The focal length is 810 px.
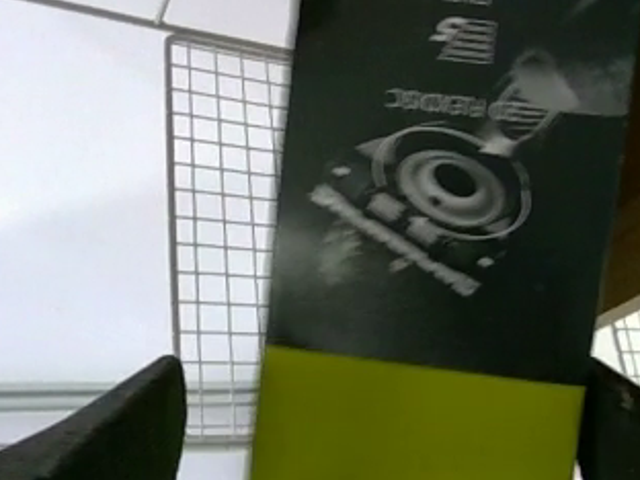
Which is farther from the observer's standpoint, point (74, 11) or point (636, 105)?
point (74, 11)

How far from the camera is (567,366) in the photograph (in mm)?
124

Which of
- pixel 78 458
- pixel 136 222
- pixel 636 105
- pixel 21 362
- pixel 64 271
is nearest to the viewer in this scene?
pixel 78 458

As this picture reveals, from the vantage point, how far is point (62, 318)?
88.3cm

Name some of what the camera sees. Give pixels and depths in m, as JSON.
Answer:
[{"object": "black box", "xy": [450, 136], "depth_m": 0.122}]

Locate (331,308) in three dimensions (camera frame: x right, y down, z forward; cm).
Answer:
(0.2, 1.1, 12.6)

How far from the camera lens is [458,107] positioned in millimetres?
121

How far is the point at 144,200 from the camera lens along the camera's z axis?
68.3 centimetres

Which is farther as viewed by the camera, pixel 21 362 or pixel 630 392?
pixel 21 362

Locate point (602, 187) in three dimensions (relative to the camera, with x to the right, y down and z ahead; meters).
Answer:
(0.044, -0.008, 0.122)

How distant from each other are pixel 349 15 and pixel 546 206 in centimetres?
4.2

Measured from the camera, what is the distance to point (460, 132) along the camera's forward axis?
12.1cm

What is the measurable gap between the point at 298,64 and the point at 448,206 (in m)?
0.031

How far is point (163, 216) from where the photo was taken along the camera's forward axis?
0.712 meters

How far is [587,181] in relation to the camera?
122 mm

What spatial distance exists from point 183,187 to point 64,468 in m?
0.268

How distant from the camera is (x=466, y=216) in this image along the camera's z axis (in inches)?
4.87

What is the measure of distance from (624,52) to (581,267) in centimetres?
3.4
